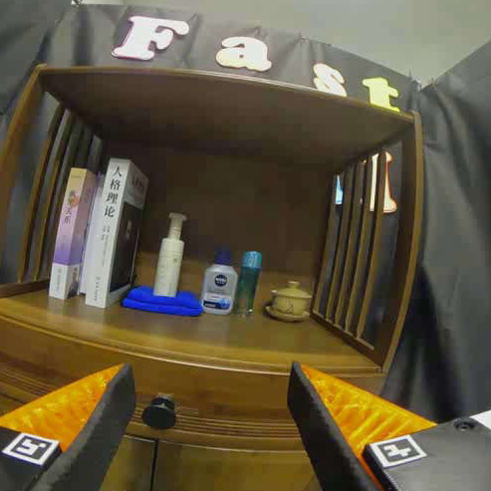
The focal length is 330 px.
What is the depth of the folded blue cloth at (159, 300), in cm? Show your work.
Physical size ≈ 13.2 cm
Opposite edges: (125, 296), (202, 307)
Size in pixels = √((202 − 125)² + (307 − 296)²) = 78 px
Depth = focal length × physical size / size in pixels = 330 × 13.2 / 78 = 55.8 cm
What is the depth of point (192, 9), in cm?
130.7
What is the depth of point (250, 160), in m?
0.721
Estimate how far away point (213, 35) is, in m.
1.218
